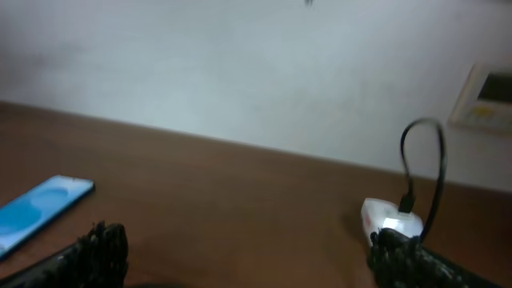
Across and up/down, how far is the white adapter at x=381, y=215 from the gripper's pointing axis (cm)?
Move 17.3 centimetres right and 16.6 centimetres down.

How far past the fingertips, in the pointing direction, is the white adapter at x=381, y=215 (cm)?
About 21.0 centimetres along the axis.

